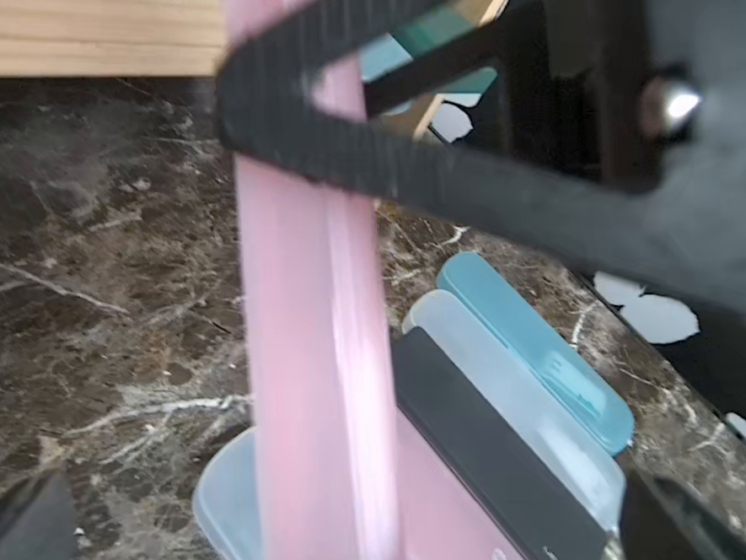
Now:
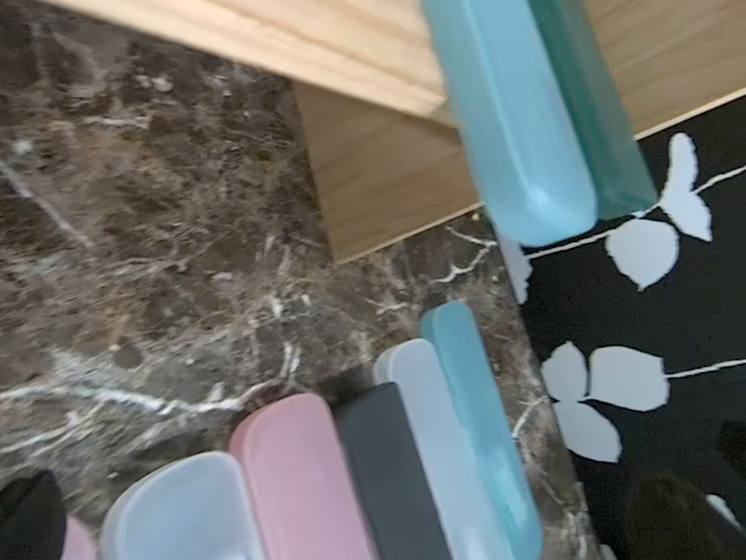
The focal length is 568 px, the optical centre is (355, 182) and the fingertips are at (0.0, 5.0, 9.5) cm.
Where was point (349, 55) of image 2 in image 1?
[175, 45]
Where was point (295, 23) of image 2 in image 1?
[126, 37]
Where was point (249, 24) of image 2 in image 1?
[91, 47]
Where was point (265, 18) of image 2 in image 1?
[102, 40]
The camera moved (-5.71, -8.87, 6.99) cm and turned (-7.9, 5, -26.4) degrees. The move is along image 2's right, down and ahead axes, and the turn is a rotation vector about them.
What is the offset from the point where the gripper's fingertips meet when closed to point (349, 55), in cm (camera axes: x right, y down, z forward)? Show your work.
In image 1: (175, 45)
Lens distortion: small
With the camera's turn undone = (175, 45) rotated by (7.9, -5, 26.4) degrees = (215, -128)
Disparity in y = -128 − 55 = -183 px
Pixels from centre = -128 − 182 = -310 px
Depth = (focal length × move down − pixels from centre × move ahead) / disparity = (568 × (-8.87) − (-310) × 6.99) / (-183) = (-5038.16 − (-2166.9)) / (-183) = -2871.26 / (-183) = 15.7 cm
Right of the camera ≈ -0.2 cm
Down from the camera ≈ -3.3 cm
Offset = (right, down, depth) − fingertips = (-0.2, -3.3, 15.7) − (0.0, 5.0, 9.5) = (-0.2, -8.3, 6.2) cm
Between the fingers? no
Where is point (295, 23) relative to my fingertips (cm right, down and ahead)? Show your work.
In image 1: (126, 37)
Lens distortion: small
With the camera's turn undone = (126, 37) rotated by (7.9, -5, 26.4) degrees = (169, -163)
Disparity in y = -163 − 23 = -186 px
Pixels from centre = -163 − 182 = -345 px
Depth = (focal length × move down − pixels from centre × move ahead) / disparity = (568 × (-8.87) − (-345) × 6.99) / (-186) = (-5038.16 − (-2411.55)) / (-186) = -2626.61 / (-186) = 14.1 cm
Right of the camera ≈ -1.5 cm
Down from the camera ≈ -3.7 cm
Offset = (right, down, depth) − fingertips = (-1.5, -3.7, 14.1) − (0.0, 5.0, 9.5) = (-1.5, -8.7, 4.6) cm
Between the fingers? no
